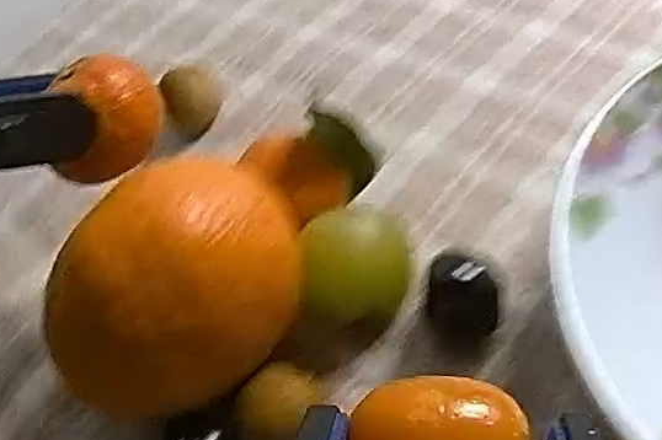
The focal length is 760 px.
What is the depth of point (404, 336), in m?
0.214
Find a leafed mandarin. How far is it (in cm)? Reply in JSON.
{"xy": [300, 171], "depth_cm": 22.4}
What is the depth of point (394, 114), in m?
0.280
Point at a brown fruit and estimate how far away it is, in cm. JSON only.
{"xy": [275, 404], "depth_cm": 18.0}
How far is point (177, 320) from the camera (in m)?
0.163
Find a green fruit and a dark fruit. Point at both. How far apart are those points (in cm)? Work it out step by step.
Green fruit: at (354, 264), depth ≈ 20.5 cm
Dark fruit: at (464, 291), depth ≈ 19.6 cm
Gap across the image ≈ 3.0 cm
Depth gap = 20.5 − 19.6 = 0.9 cm
Straight-line distance = √(gap across the image² + depth gap²) = √(3.0² + 0.9²) = 3.1 cm
